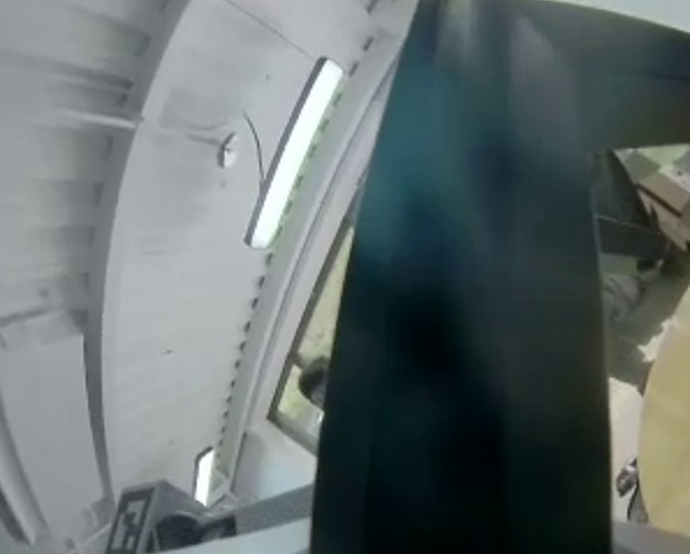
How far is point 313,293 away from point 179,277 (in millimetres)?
1313

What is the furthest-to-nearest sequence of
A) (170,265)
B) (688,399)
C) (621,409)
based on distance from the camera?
1. (170,265)
2. (621,409)
3. (688,399)

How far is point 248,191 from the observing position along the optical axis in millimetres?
2533

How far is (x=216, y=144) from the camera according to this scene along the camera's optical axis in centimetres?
210.9

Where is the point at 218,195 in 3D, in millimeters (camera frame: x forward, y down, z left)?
(2359, -521, 824)

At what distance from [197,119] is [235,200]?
25.95 inches

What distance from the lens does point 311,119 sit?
1.95m

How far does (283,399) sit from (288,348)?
0.81 meters

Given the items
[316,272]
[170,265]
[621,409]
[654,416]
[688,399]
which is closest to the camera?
[688,399]

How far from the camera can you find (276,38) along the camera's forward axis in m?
1.93

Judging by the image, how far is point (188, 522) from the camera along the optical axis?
179 millimetres

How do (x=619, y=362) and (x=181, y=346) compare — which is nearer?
(x=619, y=362)

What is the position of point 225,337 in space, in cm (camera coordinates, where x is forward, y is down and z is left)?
(317.2, 50.6, 106.3)

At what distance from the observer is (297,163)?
2.06 m

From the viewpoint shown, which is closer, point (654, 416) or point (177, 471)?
point (654, 416)

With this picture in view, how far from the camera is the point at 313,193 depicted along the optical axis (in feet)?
9.29

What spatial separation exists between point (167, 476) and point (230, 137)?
3.20 metres

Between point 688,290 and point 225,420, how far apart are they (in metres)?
4.20

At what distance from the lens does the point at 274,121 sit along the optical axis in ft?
7.62

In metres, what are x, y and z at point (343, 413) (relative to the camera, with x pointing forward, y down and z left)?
(0.062, 0.025, 0.001)

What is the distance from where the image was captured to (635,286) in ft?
3.23

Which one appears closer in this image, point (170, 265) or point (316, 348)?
point (170, 265)

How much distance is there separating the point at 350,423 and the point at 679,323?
0.53 m
